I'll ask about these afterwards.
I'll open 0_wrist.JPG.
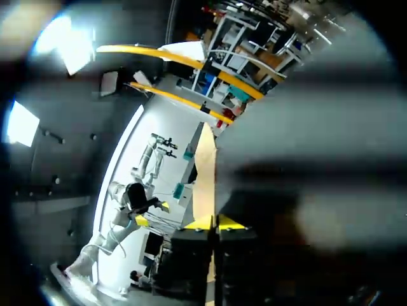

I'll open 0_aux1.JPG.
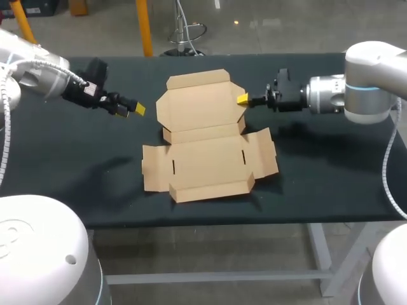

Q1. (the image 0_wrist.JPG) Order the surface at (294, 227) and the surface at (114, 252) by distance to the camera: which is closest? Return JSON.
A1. {"result": "surface at (294, 227)"}

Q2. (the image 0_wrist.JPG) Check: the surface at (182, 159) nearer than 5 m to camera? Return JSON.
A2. {"result": true}

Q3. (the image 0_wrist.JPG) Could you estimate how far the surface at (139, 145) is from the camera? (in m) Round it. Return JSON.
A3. {"result_m": 3.0}

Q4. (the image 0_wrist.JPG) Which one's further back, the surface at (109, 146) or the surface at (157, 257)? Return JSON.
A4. {"result": "surface at (109, 146)"}

